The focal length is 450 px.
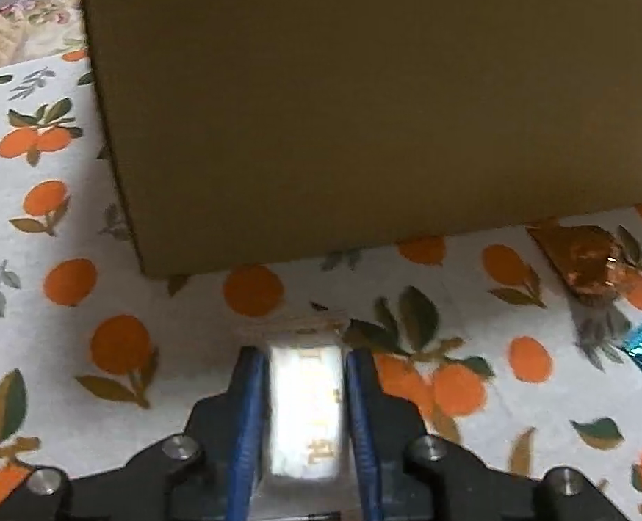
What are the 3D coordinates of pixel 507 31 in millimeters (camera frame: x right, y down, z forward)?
(49, -60, 100)

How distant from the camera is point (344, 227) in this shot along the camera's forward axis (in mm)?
155

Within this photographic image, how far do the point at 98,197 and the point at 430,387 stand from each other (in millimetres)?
147

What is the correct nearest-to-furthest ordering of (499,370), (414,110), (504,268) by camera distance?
(414,110), (499,370), (504,268)

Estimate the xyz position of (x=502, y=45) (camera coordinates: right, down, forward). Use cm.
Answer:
(4.9, -5.7, 10.4)

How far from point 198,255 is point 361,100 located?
7.4cm

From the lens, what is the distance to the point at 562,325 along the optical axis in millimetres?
159

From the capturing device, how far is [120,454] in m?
0.111

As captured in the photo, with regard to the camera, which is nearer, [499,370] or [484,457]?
[484,457]

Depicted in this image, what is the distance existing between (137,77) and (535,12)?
0.101 meters

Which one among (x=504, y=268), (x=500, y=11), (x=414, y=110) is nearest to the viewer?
(x=500, y=11)

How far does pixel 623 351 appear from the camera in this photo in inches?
6.04

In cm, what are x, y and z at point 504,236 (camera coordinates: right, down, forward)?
(8.0, -1.0, 18.5)

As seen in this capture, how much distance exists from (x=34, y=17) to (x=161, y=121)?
112.4 centimetres

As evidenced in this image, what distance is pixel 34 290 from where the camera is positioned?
13.8 centimetres

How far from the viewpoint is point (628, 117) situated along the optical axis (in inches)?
5.71

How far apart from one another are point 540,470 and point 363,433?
0.255ft

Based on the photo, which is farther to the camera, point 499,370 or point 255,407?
point 499,370

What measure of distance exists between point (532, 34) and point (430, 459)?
0.357 ft

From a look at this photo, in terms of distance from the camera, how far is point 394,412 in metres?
0.093

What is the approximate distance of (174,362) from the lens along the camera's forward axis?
0.132m

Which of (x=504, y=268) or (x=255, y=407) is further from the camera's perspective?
(x=504, y=268)

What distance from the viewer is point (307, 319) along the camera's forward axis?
5.82 inches
